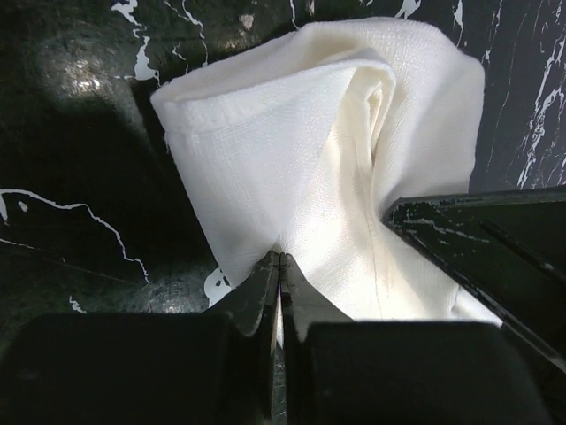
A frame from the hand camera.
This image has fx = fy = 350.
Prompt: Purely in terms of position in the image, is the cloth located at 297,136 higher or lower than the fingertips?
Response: Higher

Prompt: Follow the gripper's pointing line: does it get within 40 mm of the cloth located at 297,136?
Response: No

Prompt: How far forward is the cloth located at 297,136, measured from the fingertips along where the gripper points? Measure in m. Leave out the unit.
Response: 0.015

